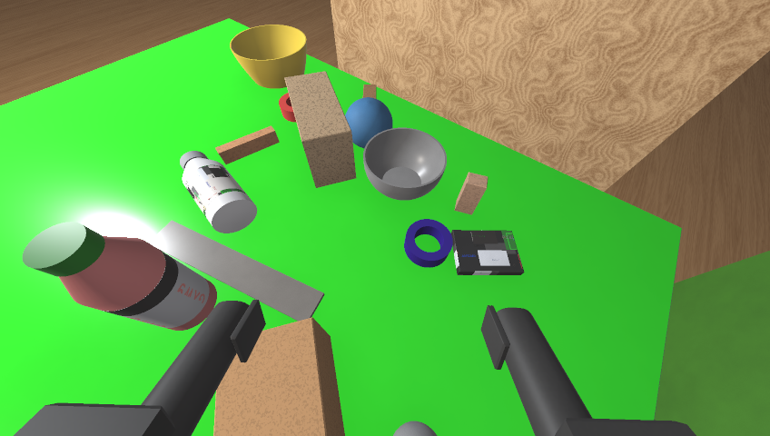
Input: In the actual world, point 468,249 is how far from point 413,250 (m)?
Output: 0.064 metres
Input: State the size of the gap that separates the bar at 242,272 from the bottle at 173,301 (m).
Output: 0.005 metres
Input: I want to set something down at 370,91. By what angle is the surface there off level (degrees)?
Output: 0 degrees
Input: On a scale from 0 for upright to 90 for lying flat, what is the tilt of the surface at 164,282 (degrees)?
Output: 0 degrees
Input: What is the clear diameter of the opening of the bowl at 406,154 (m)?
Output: 0.094 metres
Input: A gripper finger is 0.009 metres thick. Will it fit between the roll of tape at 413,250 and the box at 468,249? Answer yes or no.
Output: no
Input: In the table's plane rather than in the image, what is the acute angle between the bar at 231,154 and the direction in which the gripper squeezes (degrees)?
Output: 38 degrees
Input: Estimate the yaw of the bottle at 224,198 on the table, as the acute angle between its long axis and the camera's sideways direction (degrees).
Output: 47 degrees
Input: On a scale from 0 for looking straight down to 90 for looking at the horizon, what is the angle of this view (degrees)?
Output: 33 degrees
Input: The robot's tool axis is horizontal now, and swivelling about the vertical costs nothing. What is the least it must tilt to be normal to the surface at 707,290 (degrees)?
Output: 0 degrees
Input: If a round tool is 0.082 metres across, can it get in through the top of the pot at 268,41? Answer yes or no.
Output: yes
